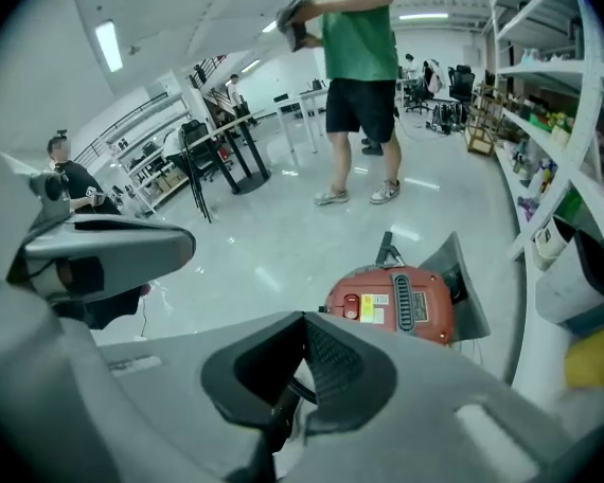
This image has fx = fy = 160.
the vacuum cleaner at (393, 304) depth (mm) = 285
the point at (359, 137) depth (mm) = 2022
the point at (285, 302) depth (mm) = 815
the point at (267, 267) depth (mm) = 994
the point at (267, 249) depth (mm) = 1091
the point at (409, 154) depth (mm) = 1402
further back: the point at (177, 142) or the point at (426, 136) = point at (426, 136)
